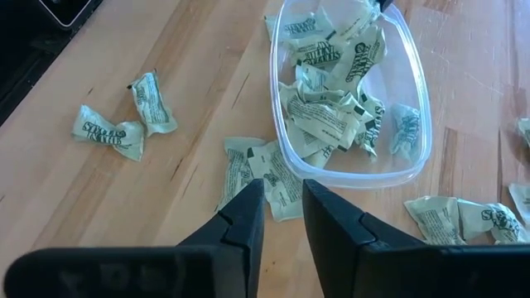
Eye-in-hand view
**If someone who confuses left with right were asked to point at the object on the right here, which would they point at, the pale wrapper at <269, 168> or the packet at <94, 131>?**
the packet

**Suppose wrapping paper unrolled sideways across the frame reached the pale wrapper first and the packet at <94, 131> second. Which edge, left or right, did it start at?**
right

